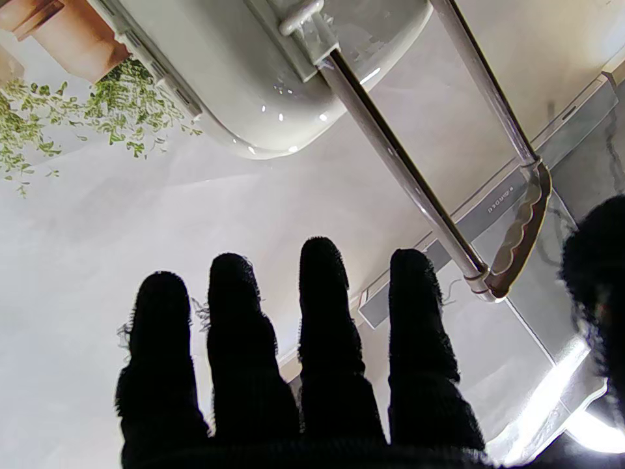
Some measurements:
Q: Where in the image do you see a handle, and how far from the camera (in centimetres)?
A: column 517, row 235, 25.2 cm
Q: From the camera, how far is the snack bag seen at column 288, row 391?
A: not in frame
